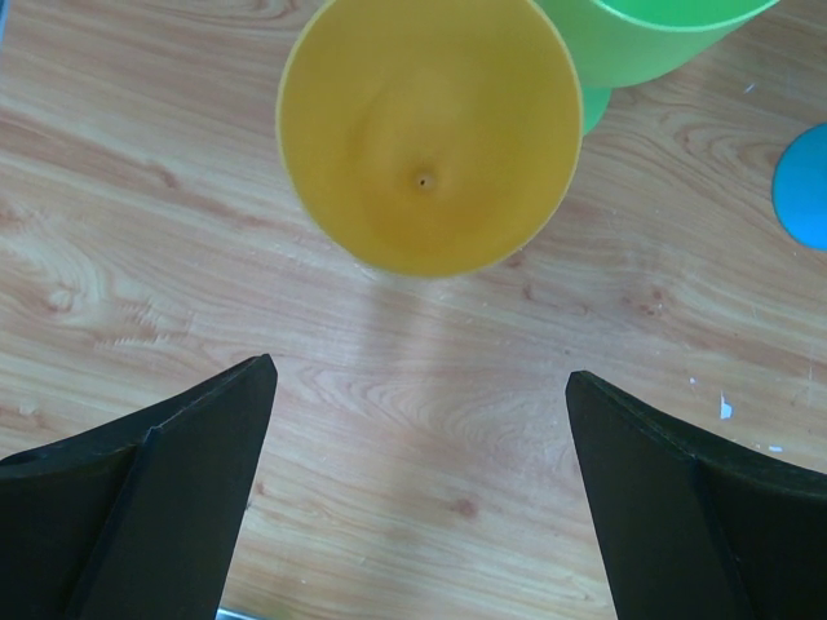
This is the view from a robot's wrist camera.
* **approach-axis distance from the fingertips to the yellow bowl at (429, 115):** 11.8 centimetres
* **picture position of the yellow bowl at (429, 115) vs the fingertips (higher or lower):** higher
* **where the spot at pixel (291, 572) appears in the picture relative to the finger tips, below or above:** below
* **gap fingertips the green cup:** 11.3 centimetres
